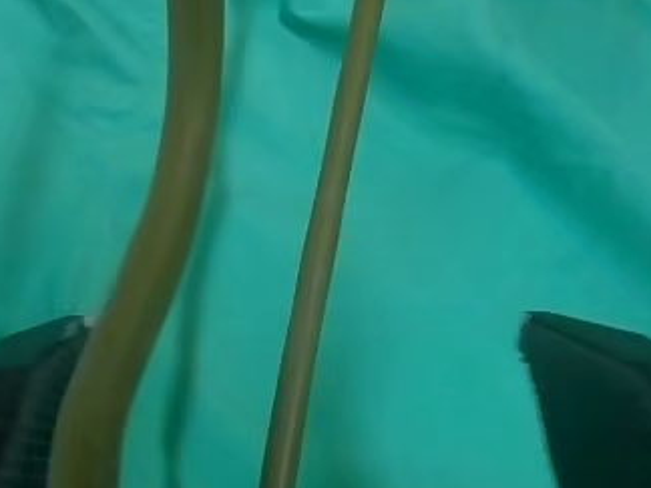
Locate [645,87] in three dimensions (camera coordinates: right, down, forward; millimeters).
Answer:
(95, -47, 247)

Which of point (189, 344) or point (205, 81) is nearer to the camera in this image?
point (205, 81)

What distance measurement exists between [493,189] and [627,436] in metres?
0.127

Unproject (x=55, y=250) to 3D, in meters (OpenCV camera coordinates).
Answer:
(-0.056, 0.001, 0.159)

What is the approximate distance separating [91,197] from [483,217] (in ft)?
0.306

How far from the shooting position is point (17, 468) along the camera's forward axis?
69mm

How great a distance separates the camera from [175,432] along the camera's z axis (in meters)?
0.145

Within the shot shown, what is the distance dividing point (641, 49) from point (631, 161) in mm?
69

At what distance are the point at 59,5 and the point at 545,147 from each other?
12.6 centimetres

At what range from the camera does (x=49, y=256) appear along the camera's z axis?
0.158 metres

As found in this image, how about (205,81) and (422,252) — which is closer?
(205,81)

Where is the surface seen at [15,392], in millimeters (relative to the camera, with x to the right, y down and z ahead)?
(-30, 14, 73)

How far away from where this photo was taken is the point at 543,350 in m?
0.101

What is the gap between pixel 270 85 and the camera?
0.205 m

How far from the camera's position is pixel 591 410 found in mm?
88

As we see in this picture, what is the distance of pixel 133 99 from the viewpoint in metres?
0.185

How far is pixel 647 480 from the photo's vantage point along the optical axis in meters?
0.077

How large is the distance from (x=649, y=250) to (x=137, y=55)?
0.134m

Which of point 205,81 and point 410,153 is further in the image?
point 410,153

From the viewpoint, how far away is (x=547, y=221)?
7.98 inches
